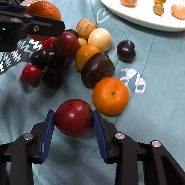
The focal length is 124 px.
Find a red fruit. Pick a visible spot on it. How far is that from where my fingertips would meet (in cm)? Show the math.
Where the fingertips would meet: pixel (75, 115), depth ≈ 12.9 cm
Red fruit: pixel (72, 117), depth ≈ 10.1 cm
Forward = object depth − fingertip depth = 10.1 − 12.9 = -2.8 cm
Right of the fingertips ≈ -0.2 cm
Down from the fingertips ≈ -0.6 cm
Total distance = √(forward² + right² + down²) = √((-2.8)² + (-0.2)² + (-0.6)²) = 2.9 cm
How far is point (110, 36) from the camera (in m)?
0.18
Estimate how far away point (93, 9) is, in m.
0.26
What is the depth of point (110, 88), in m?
0.13
